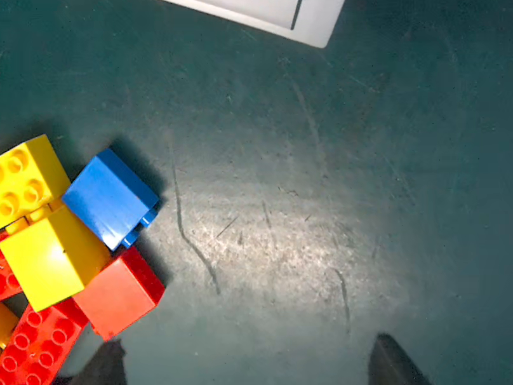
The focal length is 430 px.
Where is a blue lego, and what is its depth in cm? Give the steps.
Location: (110, 199)
Endpoints: (82, 171), (137, 226)
Span in pixels = √((137 − 82)² + (226 − 171)²) = 78 px
Actual span ≈ 3.9 cm
Distance = focal length × actual span ÷ span in pixels = 430 × 3.9 ÷ 78 = 21.5 cm
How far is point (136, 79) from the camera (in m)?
0.23
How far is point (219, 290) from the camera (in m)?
0.24
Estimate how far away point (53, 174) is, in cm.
22.9
